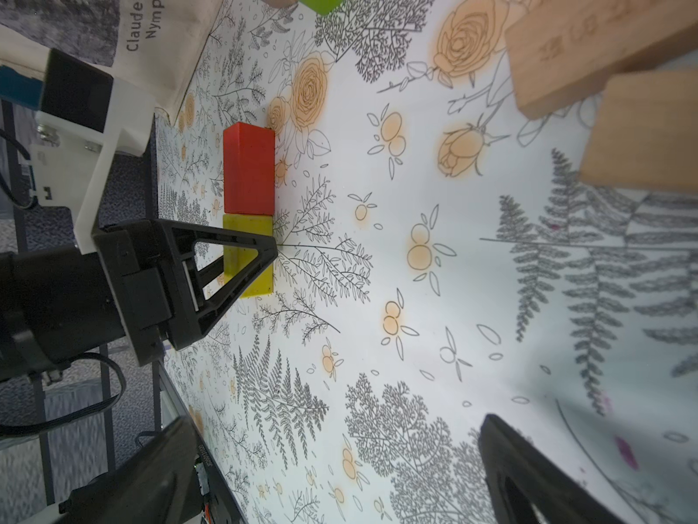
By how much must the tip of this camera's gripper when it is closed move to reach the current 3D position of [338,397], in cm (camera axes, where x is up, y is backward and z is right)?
(-2.8, -9.0, -0.2)

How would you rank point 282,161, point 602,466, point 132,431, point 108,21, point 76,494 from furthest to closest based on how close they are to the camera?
1. point 132,431
2. point 76,494
3. point 108,21
4. point 282,161
5. point 602,466

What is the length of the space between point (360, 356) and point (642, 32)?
0.153 meters

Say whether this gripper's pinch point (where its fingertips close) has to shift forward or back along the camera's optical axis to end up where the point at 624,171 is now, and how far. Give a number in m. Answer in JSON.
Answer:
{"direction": "back", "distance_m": 0.017}

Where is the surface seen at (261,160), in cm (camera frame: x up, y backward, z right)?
(7.0, -21.5, -6.6)

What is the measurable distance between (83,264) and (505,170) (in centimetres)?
19.9

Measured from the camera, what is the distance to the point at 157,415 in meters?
0.620

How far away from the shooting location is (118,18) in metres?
0.258

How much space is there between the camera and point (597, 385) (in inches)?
3.75

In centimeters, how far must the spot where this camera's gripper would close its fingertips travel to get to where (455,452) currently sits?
6.7

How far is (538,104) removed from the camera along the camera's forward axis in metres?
0.093

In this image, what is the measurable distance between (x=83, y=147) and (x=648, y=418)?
9.97 inches

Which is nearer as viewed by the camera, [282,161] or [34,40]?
[282,161]

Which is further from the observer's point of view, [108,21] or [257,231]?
[108,21]

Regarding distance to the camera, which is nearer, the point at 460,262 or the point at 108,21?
the point at 460,262

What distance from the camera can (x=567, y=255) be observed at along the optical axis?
9.9 centimetres

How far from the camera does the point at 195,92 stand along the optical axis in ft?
1.119

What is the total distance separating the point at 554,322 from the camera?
10.2cm

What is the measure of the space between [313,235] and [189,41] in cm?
28.0

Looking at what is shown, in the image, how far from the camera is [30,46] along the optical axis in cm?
27.8

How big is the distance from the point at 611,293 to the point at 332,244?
12.6cm

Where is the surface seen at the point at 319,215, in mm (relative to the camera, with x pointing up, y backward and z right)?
(28, -188, -20)

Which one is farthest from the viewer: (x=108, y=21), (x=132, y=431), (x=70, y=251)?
(x=132, y=431)

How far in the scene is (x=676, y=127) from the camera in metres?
0.072

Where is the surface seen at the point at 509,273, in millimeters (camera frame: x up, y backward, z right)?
(-4, -111, 58)

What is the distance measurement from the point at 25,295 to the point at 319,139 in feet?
0.551

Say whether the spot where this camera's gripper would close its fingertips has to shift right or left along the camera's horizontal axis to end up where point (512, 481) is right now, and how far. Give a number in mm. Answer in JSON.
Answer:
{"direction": "right", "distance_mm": 49}
